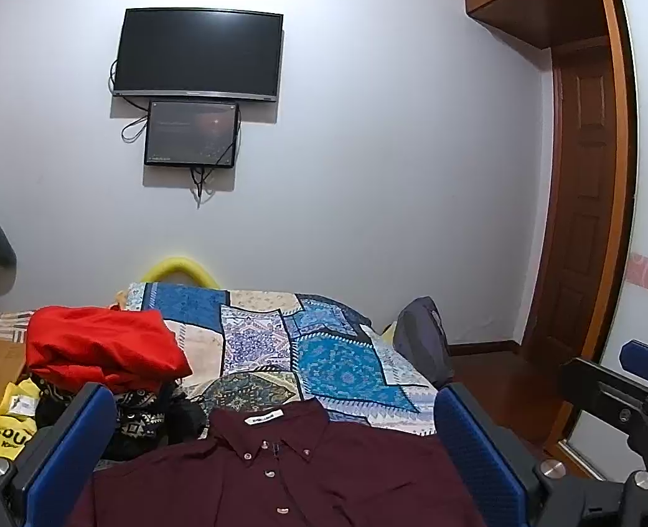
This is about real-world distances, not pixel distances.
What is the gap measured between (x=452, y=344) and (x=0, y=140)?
8.395 ft

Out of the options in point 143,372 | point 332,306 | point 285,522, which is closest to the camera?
point 285,522

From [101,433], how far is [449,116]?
194.7 cm

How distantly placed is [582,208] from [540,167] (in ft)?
1.23

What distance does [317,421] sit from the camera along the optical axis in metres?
0.56

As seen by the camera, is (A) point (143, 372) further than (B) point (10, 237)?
No

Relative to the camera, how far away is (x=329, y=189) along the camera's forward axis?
65.77 inches

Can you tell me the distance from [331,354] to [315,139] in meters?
1.05

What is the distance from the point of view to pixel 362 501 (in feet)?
1.31

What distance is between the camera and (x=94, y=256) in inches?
57.59

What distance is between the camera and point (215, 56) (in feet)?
4.39

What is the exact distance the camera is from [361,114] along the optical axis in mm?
1620

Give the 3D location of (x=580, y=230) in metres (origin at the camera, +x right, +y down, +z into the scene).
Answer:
(1.415, -0.195, 1.744)

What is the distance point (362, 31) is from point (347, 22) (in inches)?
3.17

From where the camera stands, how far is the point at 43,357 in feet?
1.29

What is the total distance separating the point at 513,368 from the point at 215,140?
199.2cm

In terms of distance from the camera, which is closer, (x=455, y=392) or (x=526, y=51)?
(x=455, y=392)

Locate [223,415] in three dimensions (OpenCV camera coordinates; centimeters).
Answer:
(-15.0, 23.4, 53.8)

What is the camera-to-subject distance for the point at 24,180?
127.6 cm

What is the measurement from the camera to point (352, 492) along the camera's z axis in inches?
16.56

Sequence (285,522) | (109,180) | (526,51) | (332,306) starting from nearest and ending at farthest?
(285,522), (332,306), (109,180), (526,51)

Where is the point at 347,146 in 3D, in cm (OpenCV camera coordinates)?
(11.3, -51.7, 164.0)

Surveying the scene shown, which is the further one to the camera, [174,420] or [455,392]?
[174,420]
